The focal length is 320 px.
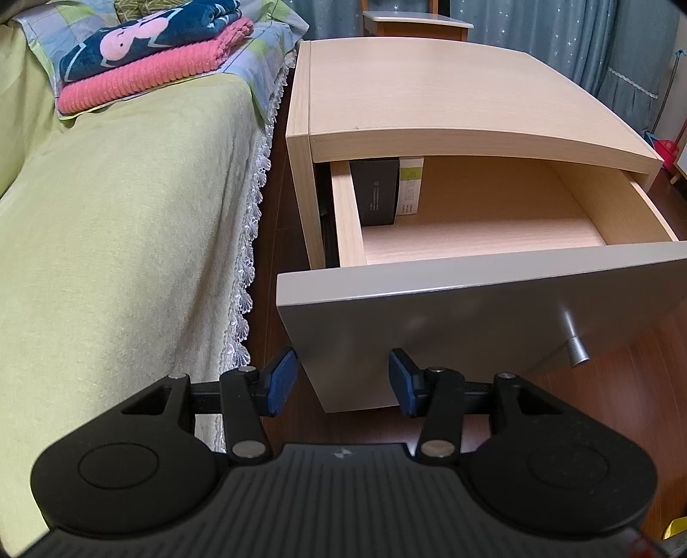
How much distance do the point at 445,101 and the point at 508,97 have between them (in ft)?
0.266

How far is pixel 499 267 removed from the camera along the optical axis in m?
0.114

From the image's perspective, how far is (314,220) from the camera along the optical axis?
0.843 feet

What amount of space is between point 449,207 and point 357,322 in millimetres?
252

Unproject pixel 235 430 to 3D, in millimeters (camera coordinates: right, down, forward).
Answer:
(-26, 36, 67)

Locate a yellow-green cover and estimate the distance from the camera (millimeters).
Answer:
(107, 215), 264 millimeters

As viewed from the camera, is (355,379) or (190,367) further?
(190,367)

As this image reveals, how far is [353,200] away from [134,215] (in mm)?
231

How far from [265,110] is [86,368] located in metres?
0.793

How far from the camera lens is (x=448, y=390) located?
0.286 feet

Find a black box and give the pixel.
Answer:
[374,189]

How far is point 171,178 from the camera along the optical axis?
1.057 feet

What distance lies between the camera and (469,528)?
0.125ft

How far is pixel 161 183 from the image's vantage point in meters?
0.310

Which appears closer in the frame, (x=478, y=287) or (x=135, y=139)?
(x=478, y=287)

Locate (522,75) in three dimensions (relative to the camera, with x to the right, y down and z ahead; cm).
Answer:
(22.5, -26.1, 30.1)

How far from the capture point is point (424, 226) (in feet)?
1.042

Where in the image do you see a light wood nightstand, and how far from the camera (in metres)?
[430, 94], 0.238 metres

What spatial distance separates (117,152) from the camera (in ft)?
1.112

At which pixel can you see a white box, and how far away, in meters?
(409, 185), 0.297 meters

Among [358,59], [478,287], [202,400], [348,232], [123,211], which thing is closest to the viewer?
[202,400]
